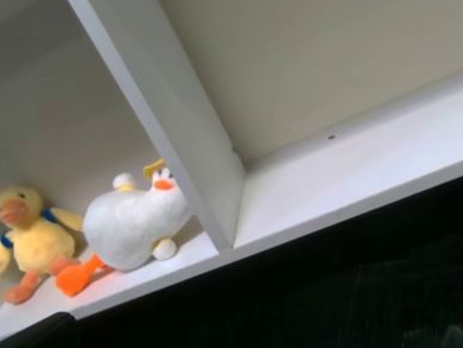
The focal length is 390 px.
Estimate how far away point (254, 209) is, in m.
0.373
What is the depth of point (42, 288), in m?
0.436
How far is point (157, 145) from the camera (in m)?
0.286
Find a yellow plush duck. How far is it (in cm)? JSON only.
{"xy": [38, 241], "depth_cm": 44.3}
